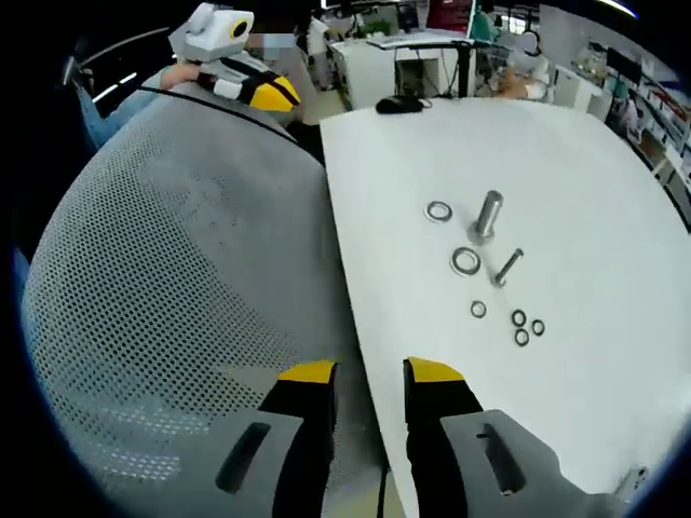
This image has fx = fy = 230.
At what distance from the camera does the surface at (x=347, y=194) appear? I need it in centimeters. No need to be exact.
about 32 centimeters
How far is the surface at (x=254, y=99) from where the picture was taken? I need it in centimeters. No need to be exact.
about 19 centimeters
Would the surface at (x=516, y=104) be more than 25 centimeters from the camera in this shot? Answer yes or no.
yes
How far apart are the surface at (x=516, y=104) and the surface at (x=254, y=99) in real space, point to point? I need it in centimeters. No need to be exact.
about 71 centimeters
